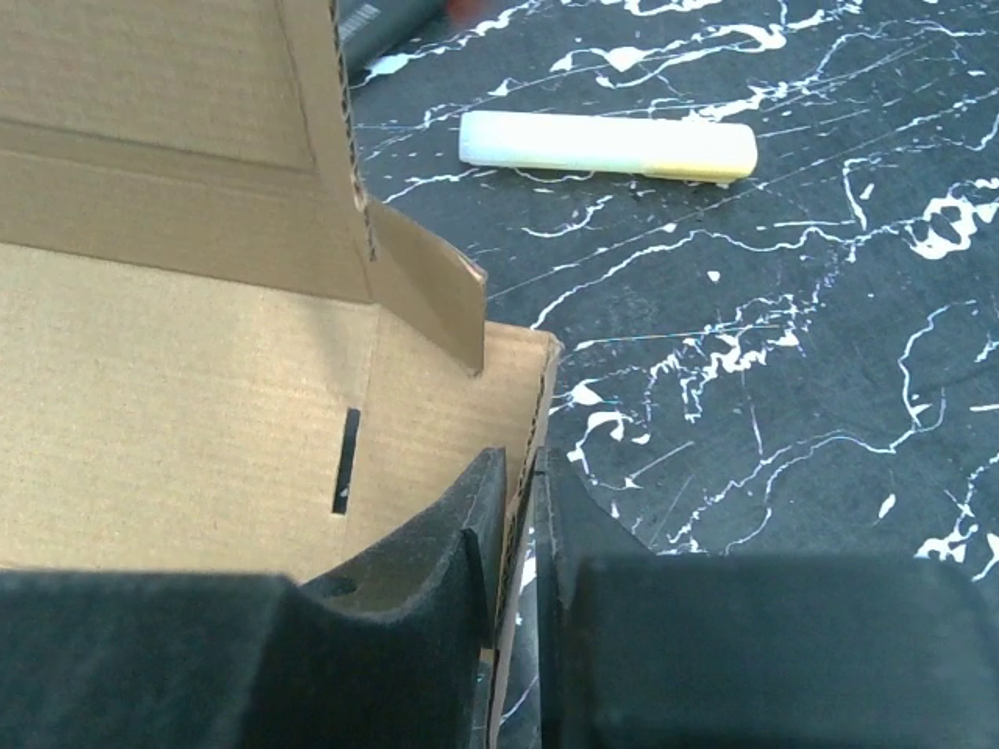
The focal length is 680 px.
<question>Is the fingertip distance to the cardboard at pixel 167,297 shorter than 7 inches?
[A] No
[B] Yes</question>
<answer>B</answer>
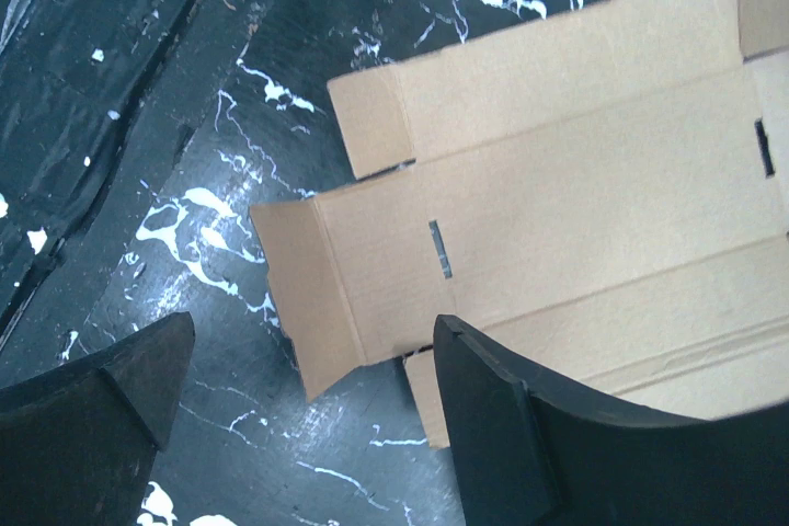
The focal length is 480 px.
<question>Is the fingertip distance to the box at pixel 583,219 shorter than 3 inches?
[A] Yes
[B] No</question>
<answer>B</answer>
